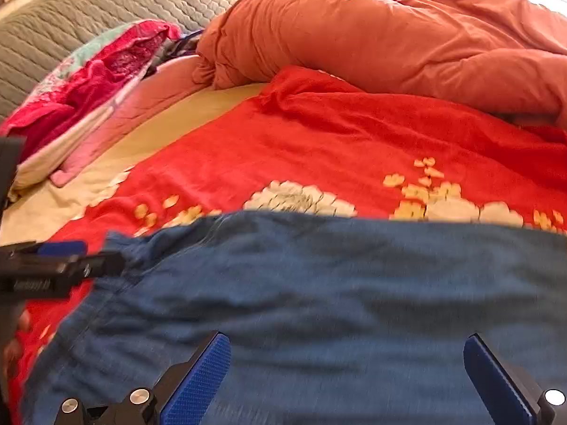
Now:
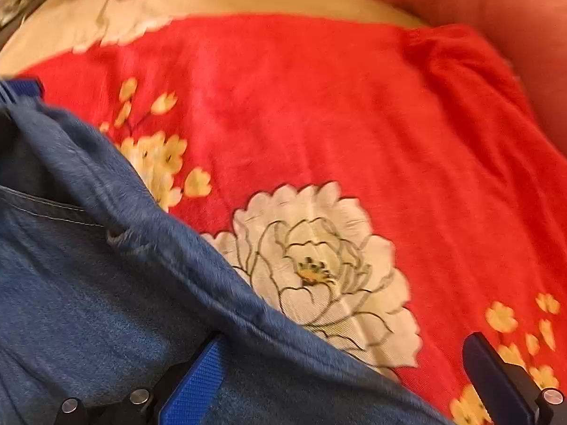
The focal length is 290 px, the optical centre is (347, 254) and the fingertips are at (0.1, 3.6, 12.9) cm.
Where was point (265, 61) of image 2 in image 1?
[202, 159]
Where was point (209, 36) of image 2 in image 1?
[162, 165]
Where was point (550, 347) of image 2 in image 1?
[439, 176]
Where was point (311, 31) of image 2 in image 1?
[210, 132]
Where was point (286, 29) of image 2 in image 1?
[197, 139]
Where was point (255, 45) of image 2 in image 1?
[190, 156]
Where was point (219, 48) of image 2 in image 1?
[174, 166]
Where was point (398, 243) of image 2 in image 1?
[317, 183]
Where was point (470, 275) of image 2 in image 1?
[362, 175]
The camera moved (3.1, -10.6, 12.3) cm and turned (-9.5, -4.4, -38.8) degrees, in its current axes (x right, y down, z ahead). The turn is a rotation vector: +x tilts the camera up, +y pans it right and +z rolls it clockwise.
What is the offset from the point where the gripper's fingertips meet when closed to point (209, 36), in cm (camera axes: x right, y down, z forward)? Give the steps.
Match in image 1: (162, 165)
Lens distortion: too large to triangulate
Depth by eye ≈ 15.6 cm
Right of the camera ≈ -10.7 cm
Down from the camera ≈ -16.8 cm
From the fingertips = (right, down, depth) - fingertips = (-10.7, -16.8, 15.6) - (0.1, 3.6, 12.9) = (-10.8, -20.4, 2.7) cm
If I closed now, would that point be between the fingertips? no
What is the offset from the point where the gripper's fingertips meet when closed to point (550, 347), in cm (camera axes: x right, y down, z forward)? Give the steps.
Match in image 1: (439, 176)
Lens distortion: too large to triangulate
Depth by eye ≈ 15.6 cm
Right of the camera ≈ 14.0 cm
Down from the camera ≈ 6.4 cm
From the fingertips = (right, down, depth) - fingertips = (14.0, 6.4, 15.6) - (0.1, 3.6, 12.9) = (13.9, 2.8, 2.7) cm
If I closed now, would that point be between the fingertips? no
